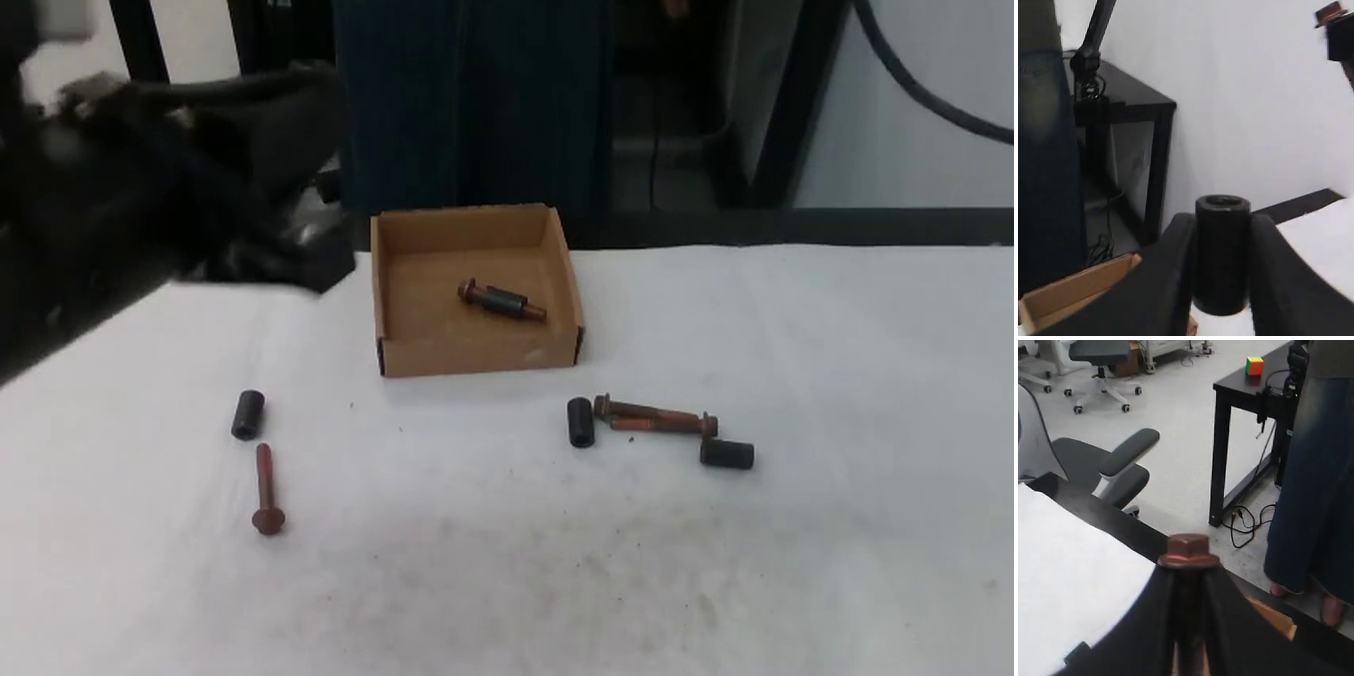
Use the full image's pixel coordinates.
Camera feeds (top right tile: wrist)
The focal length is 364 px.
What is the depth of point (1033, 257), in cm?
107.8
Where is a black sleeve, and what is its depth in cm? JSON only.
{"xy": [1222, 266], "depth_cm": 10.8}
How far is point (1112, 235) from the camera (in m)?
1.735
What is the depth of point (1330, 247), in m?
0.675
